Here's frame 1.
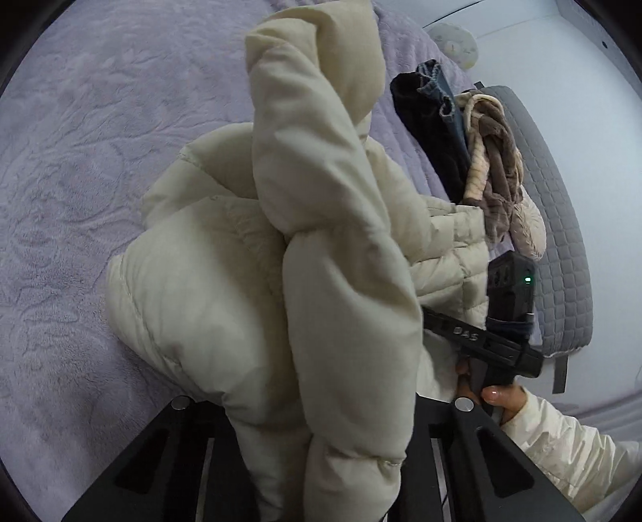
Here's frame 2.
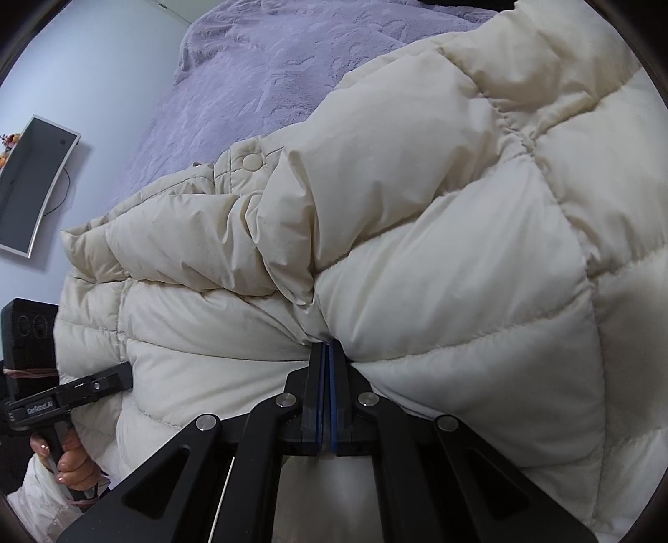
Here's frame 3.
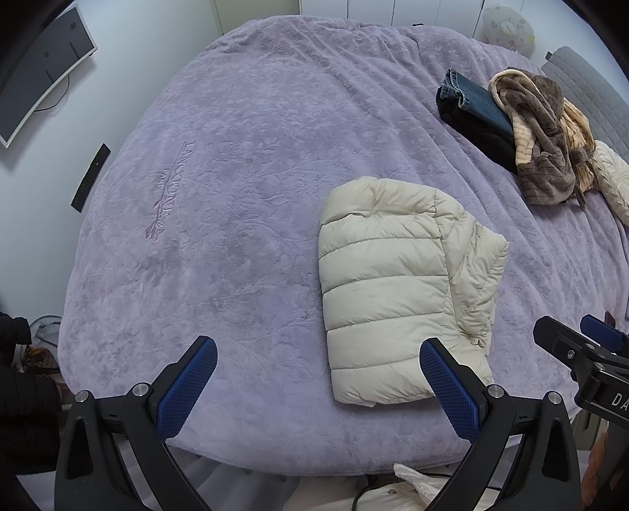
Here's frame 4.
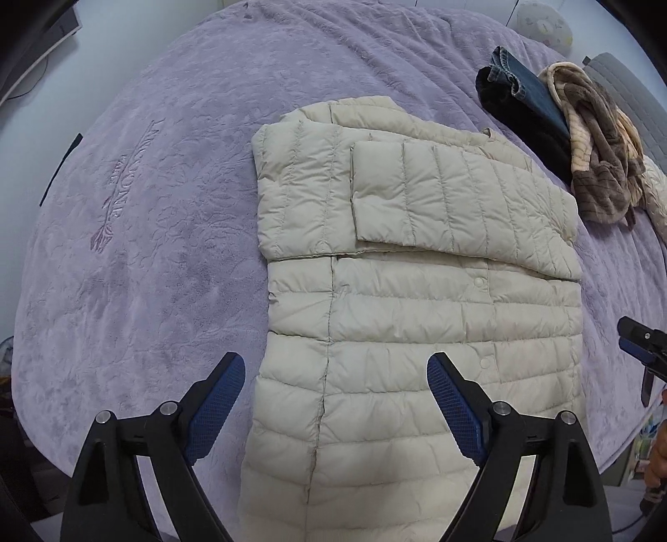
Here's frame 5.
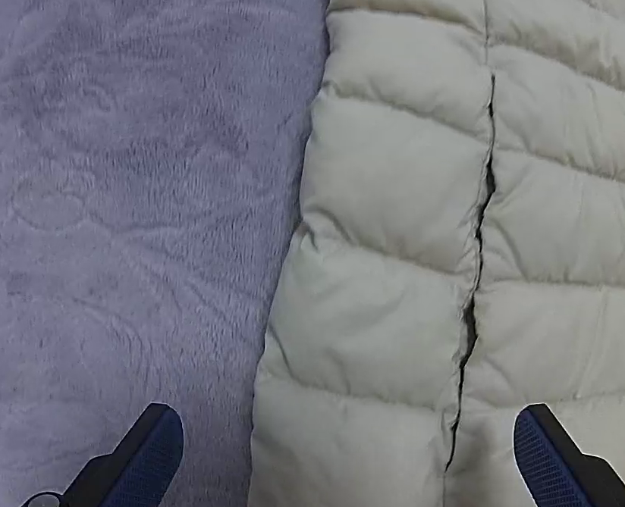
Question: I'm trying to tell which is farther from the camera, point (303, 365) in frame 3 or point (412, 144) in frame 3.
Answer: point (412, 144) in frame 3

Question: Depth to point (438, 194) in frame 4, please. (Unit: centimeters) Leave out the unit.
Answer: 22.3

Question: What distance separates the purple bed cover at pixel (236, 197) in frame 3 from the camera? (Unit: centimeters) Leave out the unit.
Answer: 37.9

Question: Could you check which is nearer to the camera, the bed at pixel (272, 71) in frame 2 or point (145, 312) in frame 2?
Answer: point (145, 312) in frame 2

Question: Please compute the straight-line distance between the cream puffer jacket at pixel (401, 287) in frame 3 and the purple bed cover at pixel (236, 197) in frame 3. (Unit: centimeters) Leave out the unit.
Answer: 29.6

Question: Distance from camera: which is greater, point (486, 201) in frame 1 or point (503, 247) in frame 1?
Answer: point (503, 247) in frame 1

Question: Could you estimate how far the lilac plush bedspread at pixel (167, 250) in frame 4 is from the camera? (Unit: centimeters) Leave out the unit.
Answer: 22.0

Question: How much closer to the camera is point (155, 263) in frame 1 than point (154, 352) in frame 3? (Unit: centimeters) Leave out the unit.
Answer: 23.3

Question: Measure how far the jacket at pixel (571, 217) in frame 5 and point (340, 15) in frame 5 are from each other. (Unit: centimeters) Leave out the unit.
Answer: 9.4

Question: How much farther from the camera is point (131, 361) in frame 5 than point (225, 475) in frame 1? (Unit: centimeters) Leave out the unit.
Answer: 8.8

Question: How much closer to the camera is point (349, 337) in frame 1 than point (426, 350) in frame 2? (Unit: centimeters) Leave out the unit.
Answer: 2.4

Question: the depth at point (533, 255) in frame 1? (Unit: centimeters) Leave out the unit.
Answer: 67.3

